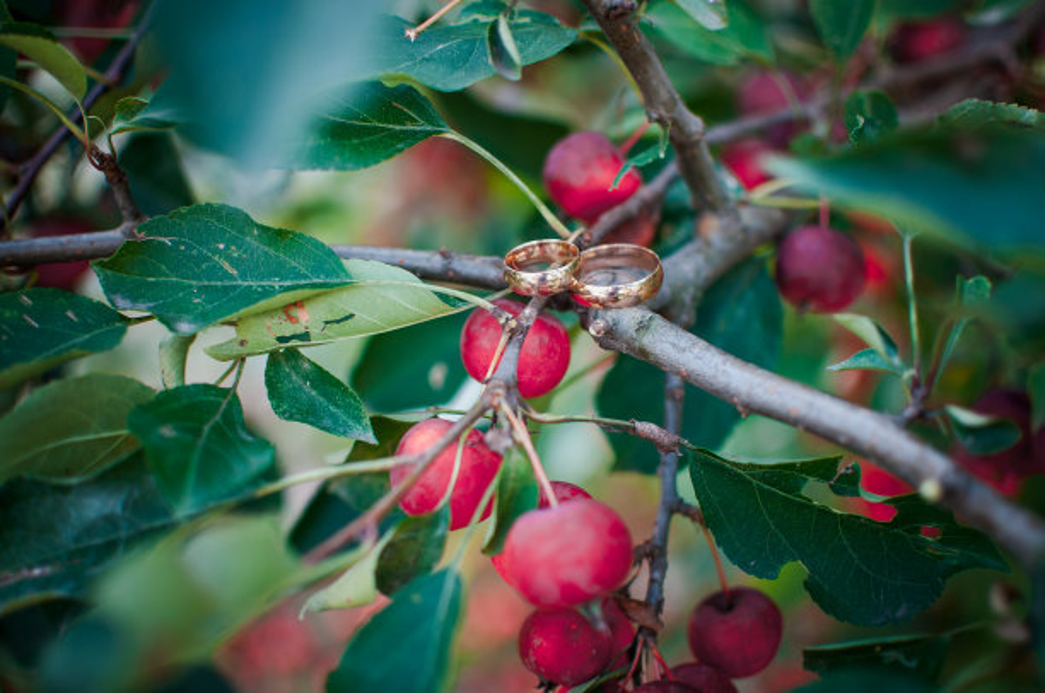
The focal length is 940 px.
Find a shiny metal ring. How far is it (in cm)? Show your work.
Position in the image: (610, 273)
Endpoints: (571, 287), (661, 268)
Size in the image = sqrt((661 - 571)^2 + (287 - 268)^2) = 92 px
Actual size: about 2.5 cm
Distance from the camera = focal length * actual size / size in the image = 940 * 2.5 / 92 = 25.5 cm
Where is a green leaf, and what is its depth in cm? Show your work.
Position in the image: (834, 540)
Endpoints: (697, 495), (1001, 567)
Size in the image = sqrt((1001 - 697)^2 + (567 - 495)^2) = 312 px
Actual size: about 7.4 cm
Distance from the camera = focal length * actual size / size in the image = 940 * 7.4 / 312 = 22.3 cm
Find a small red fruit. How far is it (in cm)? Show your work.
Position in the image: (567, 553)
Endpoints: (506, 565), (630, 538)
Size in the image = sqrt((630 - 506)^2 + (565 - 538)^2) = 127 px
Actual size: about 2.5 cm
Distance from the camera = focal length * actual size / size in the image = 940 * 2.5 / 127 = 18.5 cm
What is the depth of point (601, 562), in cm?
18.3
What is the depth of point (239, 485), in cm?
19.3
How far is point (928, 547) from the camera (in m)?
0.220
